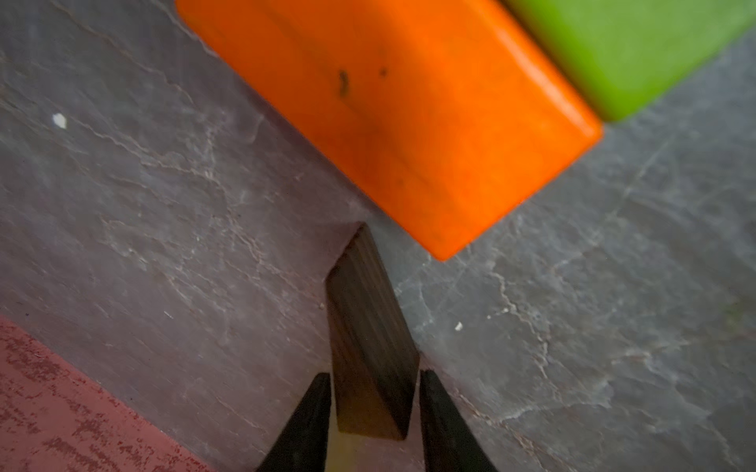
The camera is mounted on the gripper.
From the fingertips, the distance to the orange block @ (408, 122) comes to 87 mm.
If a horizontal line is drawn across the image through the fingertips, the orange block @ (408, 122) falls above it.
